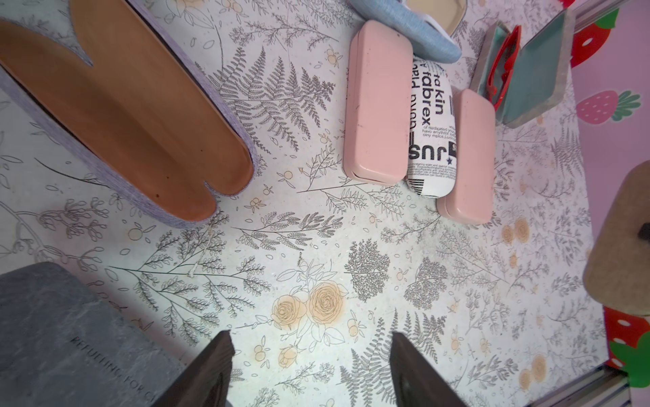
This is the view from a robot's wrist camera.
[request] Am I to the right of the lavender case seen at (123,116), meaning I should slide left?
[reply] yep
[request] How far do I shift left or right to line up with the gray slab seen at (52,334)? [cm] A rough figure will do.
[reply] 14 cm left
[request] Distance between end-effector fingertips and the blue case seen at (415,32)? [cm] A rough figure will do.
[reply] 30 cm
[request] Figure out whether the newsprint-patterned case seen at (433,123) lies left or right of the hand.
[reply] right
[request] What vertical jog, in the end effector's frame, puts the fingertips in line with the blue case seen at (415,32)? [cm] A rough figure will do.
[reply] 14 cm up
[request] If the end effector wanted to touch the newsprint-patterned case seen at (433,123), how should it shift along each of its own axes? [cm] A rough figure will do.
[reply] 13 cm right, 5 cm up, 22 cm forward
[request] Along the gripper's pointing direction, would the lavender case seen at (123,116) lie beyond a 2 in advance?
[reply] yep
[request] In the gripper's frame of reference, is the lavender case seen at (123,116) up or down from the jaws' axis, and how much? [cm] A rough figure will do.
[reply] 7 cm up
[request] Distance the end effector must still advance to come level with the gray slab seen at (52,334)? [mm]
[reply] 15 mm
